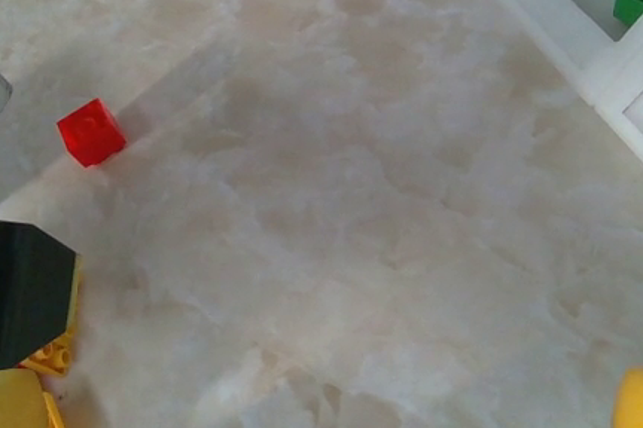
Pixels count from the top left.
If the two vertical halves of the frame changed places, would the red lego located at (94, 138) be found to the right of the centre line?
Yes

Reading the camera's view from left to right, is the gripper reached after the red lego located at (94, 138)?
Yes

